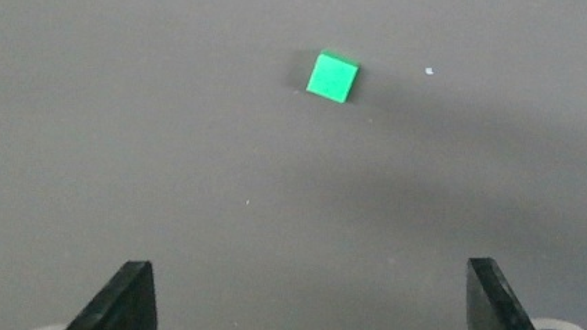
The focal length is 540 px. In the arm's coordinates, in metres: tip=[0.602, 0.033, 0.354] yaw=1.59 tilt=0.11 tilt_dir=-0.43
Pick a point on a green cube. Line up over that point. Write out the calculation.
Green cube: at (334, 72)
Where the gripper would land: (353, 86)
Gap right in the image ≈ -0.018 m
Gap up in the image ≈ 0.016 m
Image right, in the arm's axes = (cos(yaw), sin(yaw)) = (cos(1.59), sin(1.59)) = (-0.019, 1.000)
Image up, in the arm's axes = (-sin(yaw), cos(yaw)) = (-1.000, -0.019)
Move = gap right × image right + gap up × image up = -0.018 × (-0.019, 1.000) + 0.016 × (-1.000, -0.019) = (-0.016, -0.018) m
New position = tip + move = (0.602, 0.033) + (-0.016, -0.018) = (0.586, 0.015) m
Distance to move = √((-0.016)² + (-0.018)²) = 0.024 m
Lined up to begin with (within 0.02 m)? 0.024 ≥ 0.02, so no
